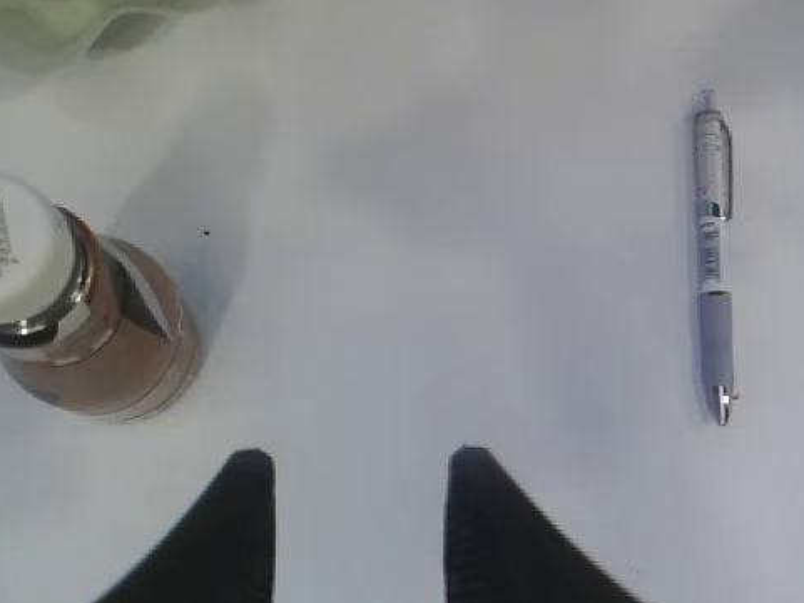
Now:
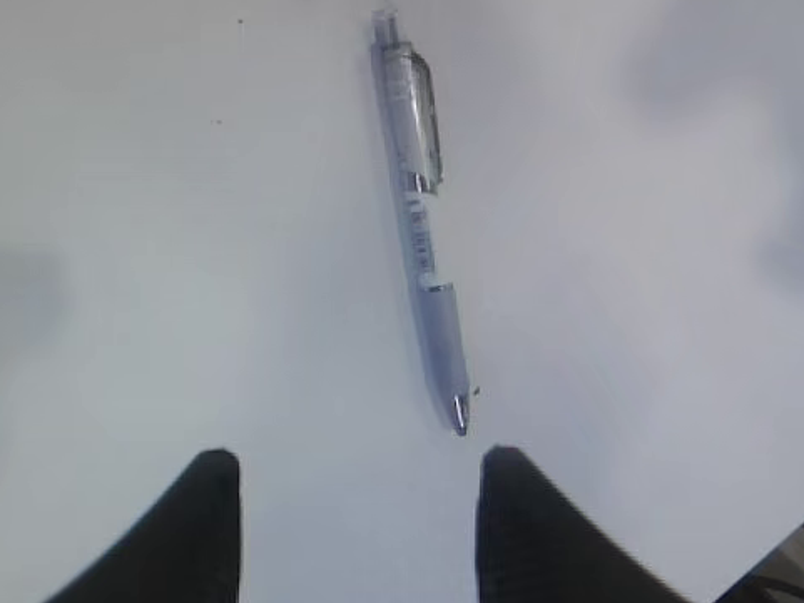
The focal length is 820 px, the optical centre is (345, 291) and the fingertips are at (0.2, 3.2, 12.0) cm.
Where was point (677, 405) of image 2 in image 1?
out of view
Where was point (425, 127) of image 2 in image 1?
[723, 175]
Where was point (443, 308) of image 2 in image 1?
[719, 309]
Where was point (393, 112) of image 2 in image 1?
[698, 161]
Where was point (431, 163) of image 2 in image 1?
[724, 200]
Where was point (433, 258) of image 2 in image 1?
[719, 268]
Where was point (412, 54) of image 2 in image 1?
[720, 120]
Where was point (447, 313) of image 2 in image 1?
[721, 313]
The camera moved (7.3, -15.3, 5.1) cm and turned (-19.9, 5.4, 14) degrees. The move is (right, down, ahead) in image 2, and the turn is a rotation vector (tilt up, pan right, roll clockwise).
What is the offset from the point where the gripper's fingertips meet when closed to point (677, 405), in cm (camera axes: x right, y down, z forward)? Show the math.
Match in image 1: out of view, so can't triangulate
Estimated depth ≈ 31.3 cm
Right of the camera = (x - centre x) * depth / focal length = (677 - 345) * 31.3 / 820 = 12.7 cm
Down from the camera = (y - centre y) * depth / focal length = (405 - 291) * 31.3 / 820 = 4.4 cm
From the fingertips = (right, down, depth) - fingertips = (12.7, 4.4, 31.3) - (0.2, 3.2, 12.0) = (12.5, 1.2, 19.3) cm
Between the fingers? no
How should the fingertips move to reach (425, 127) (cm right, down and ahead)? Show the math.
Match in image 1: (723, 175)
Lens distortion: small
Without the rotation = (723, 175) rotated by (19.9, -5.4, -14) degrees = (598, -223)
Disparity in y = -223 - 127 = -350 px
Pixels from centre = -223 - 291 = -514 px
Depth = (focal length * move down - pixels from centre * move ahead) / disparity = (820 * (-15.3) - (-514) * 5.1) / (-350) = (-12546 - (-2621.4)) / (-350) = -9924.6 / (-350) = 28.4 cm
Right of the camera = (x - centre x) * depth / focal length = (425 - 345) * 28.4 / 820 = 2.8 cm
Down from the camera = (y - centre y) * depth / focal length = (127 - 291) * 28.4 / 820 = -5.7 cm
From the fingertips = (right, down, depth) - fingertips = (2.8, -5.7, 28.4) - (0.2, 3.2, 12.0) = (2.6, -8.9, 16.4) cm
Between the fingers? no
